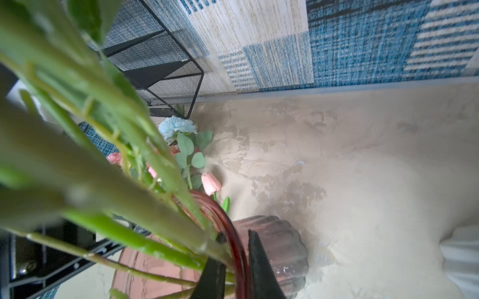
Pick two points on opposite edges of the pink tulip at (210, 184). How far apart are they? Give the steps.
Physical size ≈ 4.5 cm
Edge pixels: (203, 173), (215, 191)
Size in the image = √((215 - 203)² + (191 - 173)²) = 22 px
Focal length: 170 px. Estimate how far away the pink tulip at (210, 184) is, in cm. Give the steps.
Distance from the camera = focal length × physical size / size in the image = 170 × 4.5 / 22 = 34.8 cm
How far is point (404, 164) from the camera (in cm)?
23.9
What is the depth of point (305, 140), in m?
0.32
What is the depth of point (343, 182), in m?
0.26
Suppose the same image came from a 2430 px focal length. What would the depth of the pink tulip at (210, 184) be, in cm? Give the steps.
Distance from the camera = focal length × physical size / size in the image = 2430 × 4.5 / 22 = 497.0 cm
